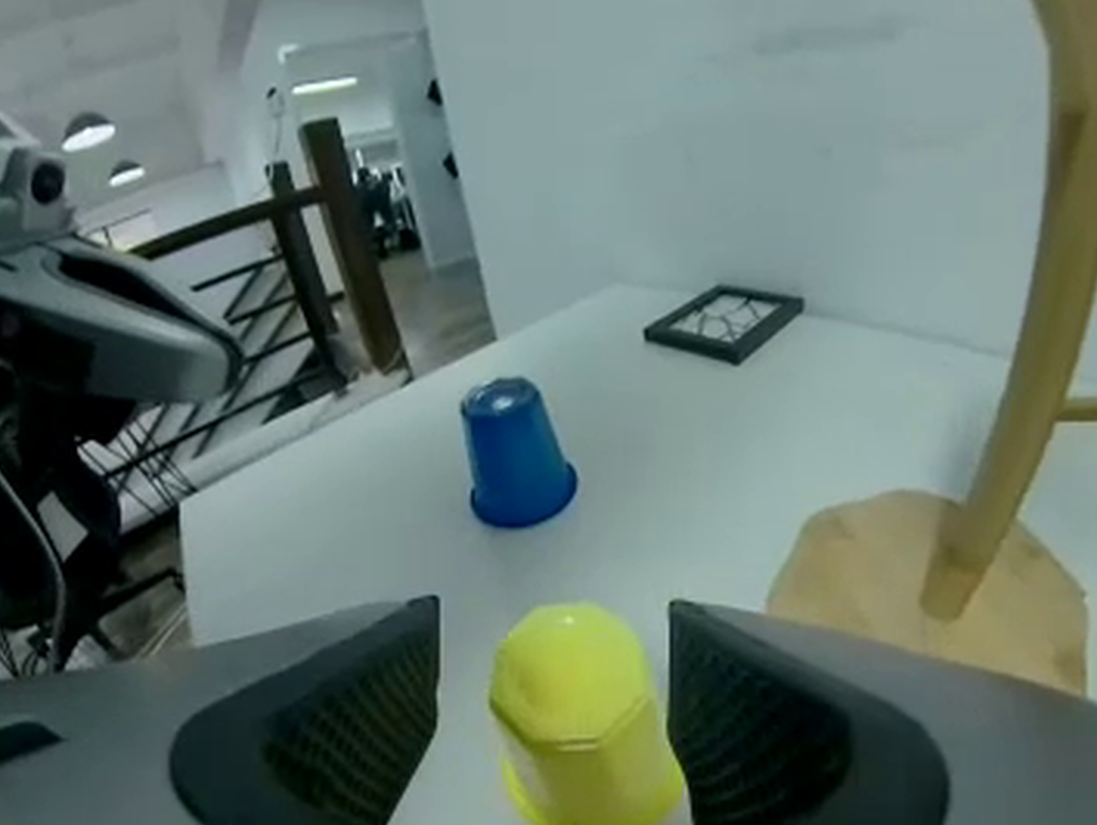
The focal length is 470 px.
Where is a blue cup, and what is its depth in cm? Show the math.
Pixel: (528, 482)
Edges: (470, 457), (559, 447)
Apparent size = sqrt((559 - 470)^2 + (457 - 447)^2) = 90 px
True size ≈ 5.5 cm
Distance from the camera = focal length * true size / apparent size = 470 * 5.5 / 90 = 28.7 cm
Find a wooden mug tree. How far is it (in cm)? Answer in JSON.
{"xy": [912, 569], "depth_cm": 19.0}
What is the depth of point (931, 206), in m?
0.342
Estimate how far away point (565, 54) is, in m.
0.572
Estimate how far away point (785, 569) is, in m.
0.216
